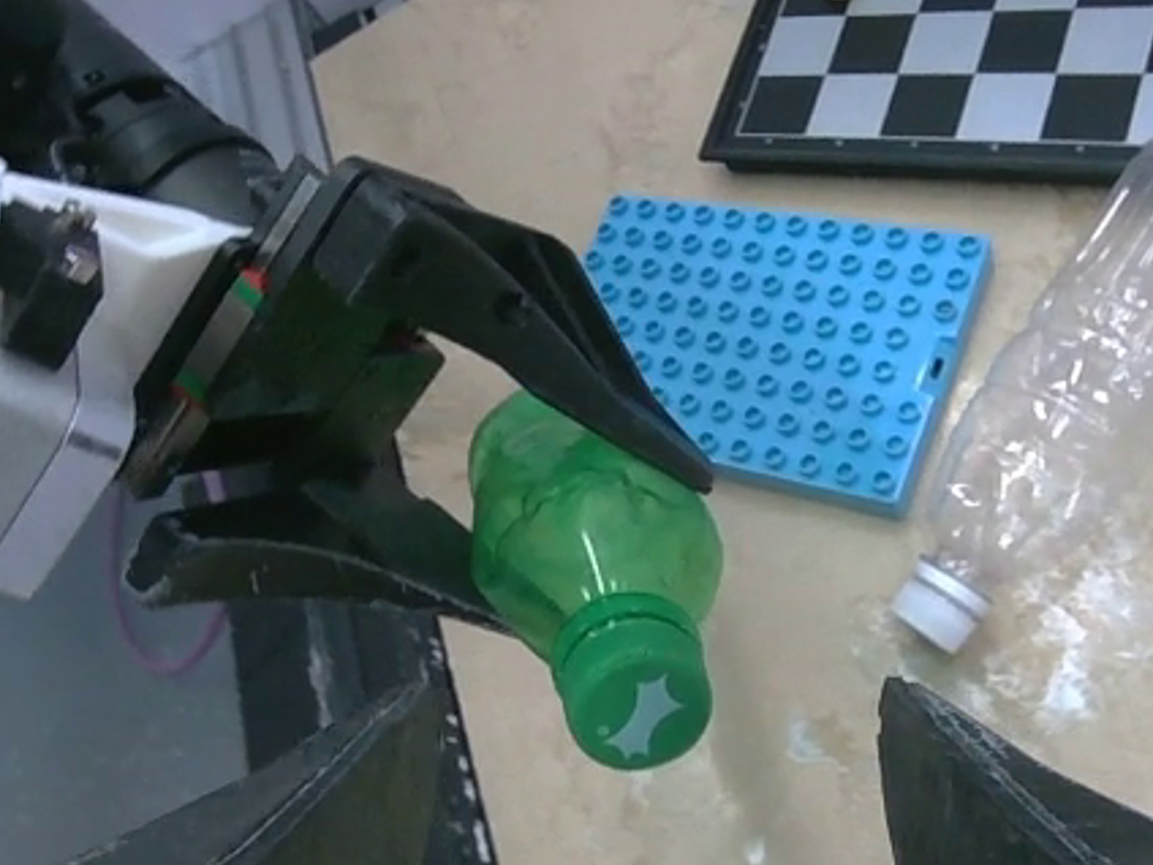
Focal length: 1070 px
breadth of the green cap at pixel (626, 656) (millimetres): 28
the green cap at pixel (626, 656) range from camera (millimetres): 206
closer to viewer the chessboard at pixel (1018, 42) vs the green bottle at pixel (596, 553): green bottle
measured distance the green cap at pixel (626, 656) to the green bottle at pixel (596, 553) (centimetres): 4
